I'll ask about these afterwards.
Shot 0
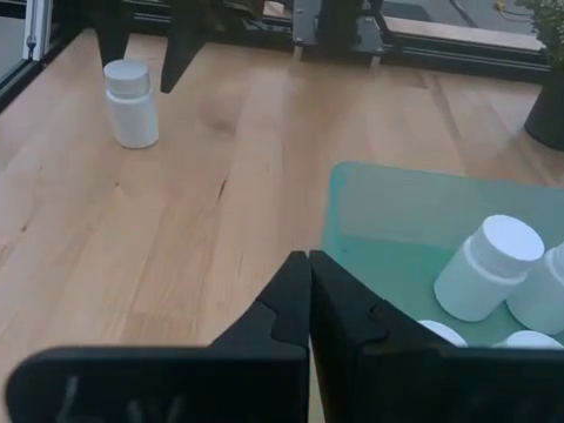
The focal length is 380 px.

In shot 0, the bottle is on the right.
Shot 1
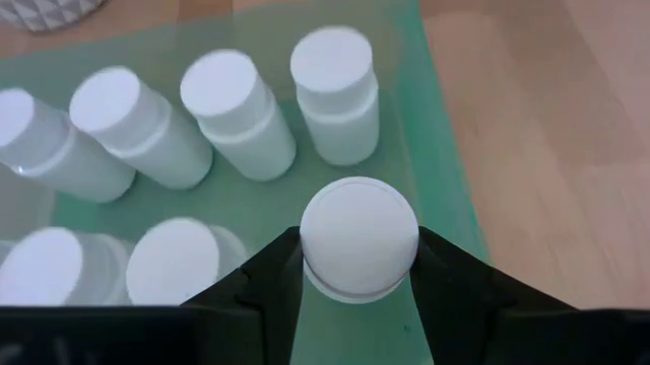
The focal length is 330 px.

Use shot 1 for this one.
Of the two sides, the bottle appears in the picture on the left.
